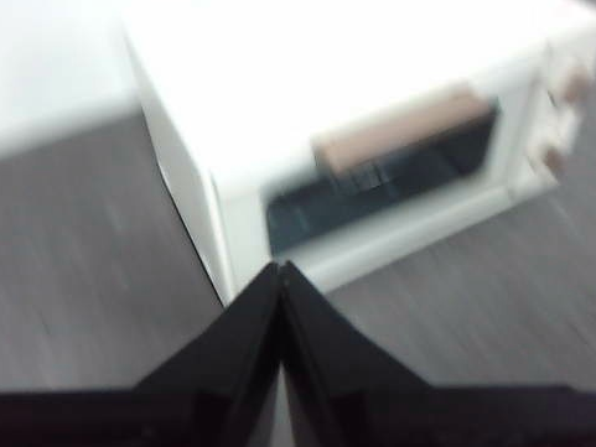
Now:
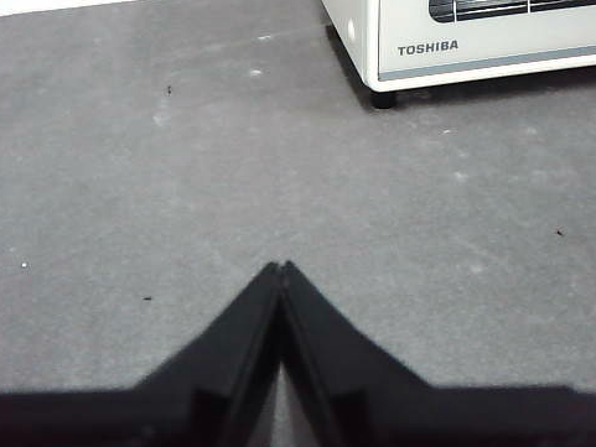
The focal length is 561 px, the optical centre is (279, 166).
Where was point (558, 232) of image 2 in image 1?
hidden
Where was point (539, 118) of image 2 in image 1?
[353, 300]
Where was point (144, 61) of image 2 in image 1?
[1, 273]
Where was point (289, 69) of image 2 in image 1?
[146, 264]
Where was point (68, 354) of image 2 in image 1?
out of view
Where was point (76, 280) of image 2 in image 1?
out of view
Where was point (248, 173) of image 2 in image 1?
hidden
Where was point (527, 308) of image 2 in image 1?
out of view
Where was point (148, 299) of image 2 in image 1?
out of view
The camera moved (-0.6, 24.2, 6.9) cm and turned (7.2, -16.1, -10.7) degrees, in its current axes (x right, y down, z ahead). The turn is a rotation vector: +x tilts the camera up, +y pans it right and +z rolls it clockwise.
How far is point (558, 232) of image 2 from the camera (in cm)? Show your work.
Match in image 1: hidden, so can't triangulate
Depth by eye ≈ 29.9 cm
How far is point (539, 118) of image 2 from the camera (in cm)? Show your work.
Match in image 1: (353, 300)
Lens distortion: small
Corrected for the turn = (353, 300) rotated by (-7.2, 16.1, 10.7) degrees = (493, 420)
Parallax in y = 420 − 118 = 302 px
Pixels from centre = 420 − 166 = 254 px
Depth = (focal length × move down − pixels from centre × move ahead) ÷ parallax = (561 × 24.2 − 254 × 6.9) ÷ 302 = (13576.2 − 1752.6) ÷ 302 = 11823.6 ÷ 302 = 39.2 cm
